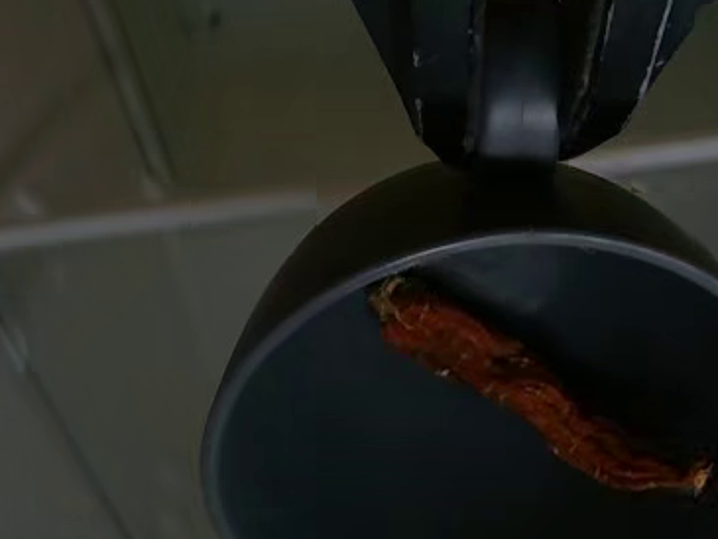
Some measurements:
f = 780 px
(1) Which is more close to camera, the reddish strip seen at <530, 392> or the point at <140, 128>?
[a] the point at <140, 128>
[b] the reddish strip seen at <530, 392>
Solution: b
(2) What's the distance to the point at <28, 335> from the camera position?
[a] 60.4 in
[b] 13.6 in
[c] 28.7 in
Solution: b
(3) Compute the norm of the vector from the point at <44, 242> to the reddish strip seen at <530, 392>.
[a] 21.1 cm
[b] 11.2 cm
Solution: a
